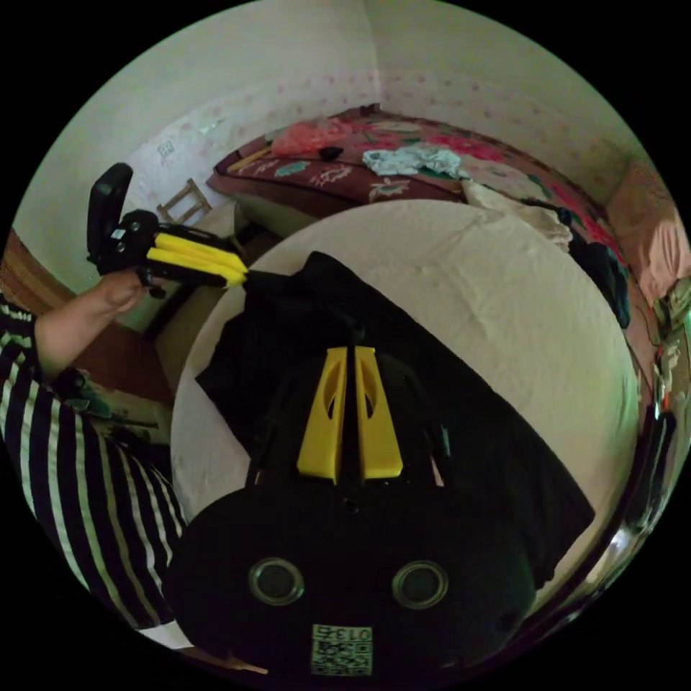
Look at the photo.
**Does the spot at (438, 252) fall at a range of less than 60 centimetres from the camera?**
Yes.

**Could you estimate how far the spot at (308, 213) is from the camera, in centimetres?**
75.6

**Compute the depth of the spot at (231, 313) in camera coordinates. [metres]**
0.347

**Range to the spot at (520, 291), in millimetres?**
277

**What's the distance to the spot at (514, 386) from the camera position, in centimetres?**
22.9

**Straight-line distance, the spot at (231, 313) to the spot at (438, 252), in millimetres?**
409

